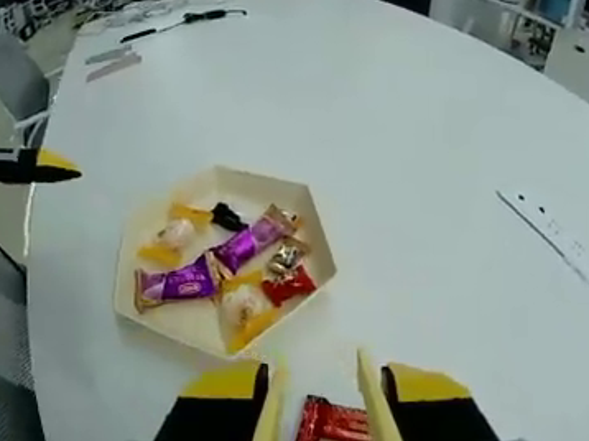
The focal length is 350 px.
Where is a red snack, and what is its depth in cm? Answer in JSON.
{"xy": [298, 283], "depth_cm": 29.1}
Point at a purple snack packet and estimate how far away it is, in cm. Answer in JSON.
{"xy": [277, 222], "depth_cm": 33.9}
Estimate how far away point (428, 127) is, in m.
0.521
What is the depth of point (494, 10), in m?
2.452
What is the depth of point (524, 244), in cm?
36.4
